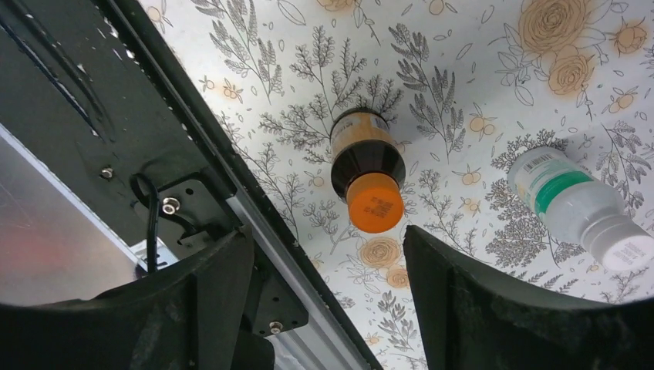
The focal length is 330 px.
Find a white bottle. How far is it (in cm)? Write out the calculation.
Pixel: (578, 204)
Opposite edges: (562, 240), (602, 182)
Span in the image = √((602 − 562)² + (240 − 182)²) = 70 px
Actual span ≈ 4.4 cm
Distance = focal length × actual span ÷ span in the image = 330 × 4.4 ÷ 70 = 20.7 cm
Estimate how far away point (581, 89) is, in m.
0.236
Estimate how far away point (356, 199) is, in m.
0.167
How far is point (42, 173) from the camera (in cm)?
26.4
